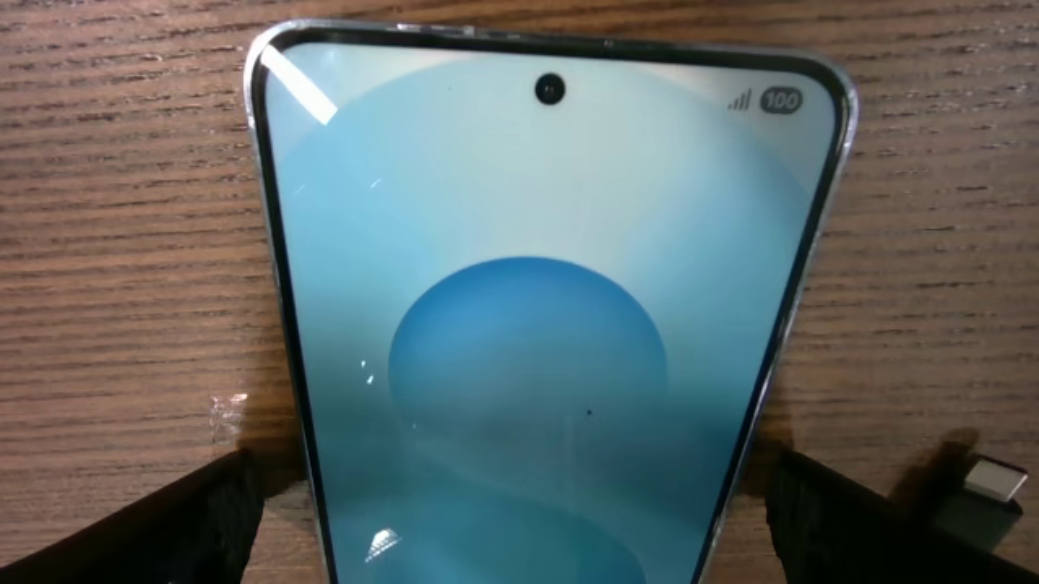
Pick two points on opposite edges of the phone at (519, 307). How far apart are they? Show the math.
Real span ~ 7.3 cm
Opposite edges: (279, 299), (790, 317)
Span in pixels = sqrt((790 - 279)**2 + (317 - 299)**2) = 511 px
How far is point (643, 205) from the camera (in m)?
0.067
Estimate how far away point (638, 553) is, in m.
0.097
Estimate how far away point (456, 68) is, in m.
0.060
